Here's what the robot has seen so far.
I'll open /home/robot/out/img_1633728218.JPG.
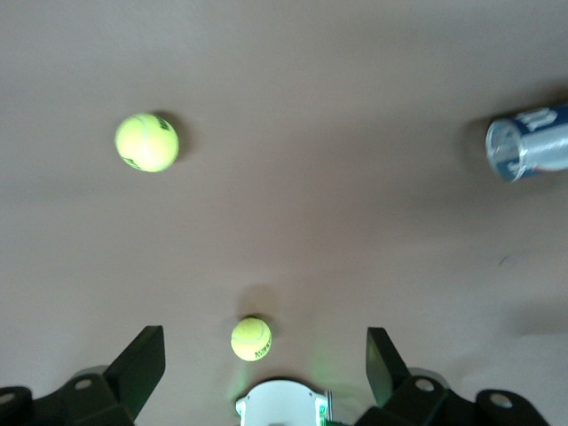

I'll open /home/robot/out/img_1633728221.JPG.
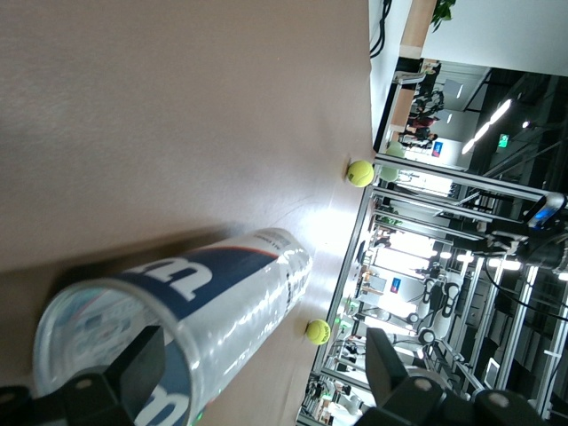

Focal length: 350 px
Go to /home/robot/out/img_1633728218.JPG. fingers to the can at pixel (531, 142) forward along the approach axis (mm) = 234
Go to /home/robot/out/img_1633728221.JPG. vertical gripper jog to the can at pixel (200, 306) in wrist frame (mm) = up by 22
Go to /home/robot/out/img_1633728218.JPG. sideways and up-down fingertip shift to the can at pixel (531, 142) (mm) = right by 287, up by 127
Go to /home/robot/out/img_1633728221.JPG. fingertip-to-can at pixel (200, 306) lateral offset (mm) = left by 29
